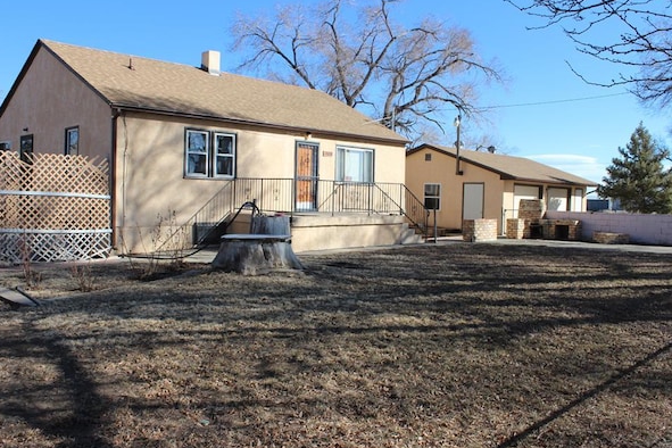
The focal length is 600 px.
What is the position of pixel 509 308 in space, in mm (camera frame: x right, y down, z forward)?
(2125, 1035, 7310)

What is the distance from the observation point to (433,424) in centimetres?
381

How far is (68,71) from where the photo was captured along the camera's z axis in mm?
14435

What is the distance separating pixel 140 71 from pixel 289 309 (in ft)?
36.8

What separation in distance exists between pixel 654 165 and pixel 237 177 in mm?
29498

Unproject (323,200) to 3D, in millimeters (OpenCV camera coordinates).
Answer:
(-365, -677, 17293)

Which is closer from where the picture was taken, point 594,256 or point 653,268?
point 653,268

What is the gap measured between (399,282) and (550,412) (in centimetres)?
514

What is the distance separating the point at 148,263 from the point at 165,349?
6011mm

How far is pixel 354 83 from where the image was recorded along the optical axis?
38.6 metres

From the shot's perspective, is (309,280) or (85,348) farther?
(309,280)

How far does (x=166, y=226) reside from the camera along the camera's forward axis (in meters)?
13.8

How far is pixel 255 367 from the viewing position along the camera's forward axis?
15.7 feet

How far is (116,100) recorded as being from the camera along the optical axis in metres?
12.7

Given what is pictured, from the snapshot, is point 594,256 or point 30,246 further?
point 594,256

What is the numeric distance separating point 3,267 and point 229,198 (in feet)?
18.6

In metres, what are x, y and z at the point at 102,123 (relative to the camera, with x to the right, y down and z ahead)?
(-5.20, -2.25, 13.21)

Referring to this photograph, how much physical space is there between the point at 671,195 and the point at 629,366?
33682mm

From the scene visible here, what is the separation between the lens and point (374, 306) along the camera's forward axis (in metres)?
7.16

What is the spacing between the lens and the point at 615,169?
122 ft

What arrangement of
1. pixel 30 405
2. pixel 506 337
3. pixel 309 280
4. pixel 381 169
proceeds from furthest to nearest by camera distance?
pixel 381 169 → pixel 309 280 → pixel 506 337 → pixel 30 405

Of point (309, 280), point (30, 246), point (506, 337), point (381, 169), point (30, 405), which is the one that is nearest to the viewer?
point (30, 405)

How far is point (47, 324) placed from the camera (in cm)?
601
